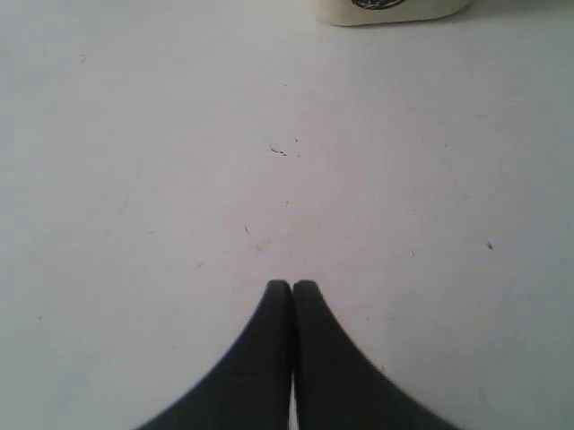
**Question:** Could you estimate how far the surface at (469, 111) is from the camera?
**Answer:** 31.1 cm

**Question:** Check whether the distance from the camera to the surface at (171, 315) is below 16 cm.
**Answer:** no

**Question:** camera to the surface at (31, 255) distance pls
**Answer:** 27.9 cm

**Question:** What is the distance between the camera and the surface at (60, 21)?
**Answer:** 50.0 cm

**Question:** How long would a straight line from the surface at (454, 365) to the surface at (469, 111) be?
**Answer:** 18.2 cm

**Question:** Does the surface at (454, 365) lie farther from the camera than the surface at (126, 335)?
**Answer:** no

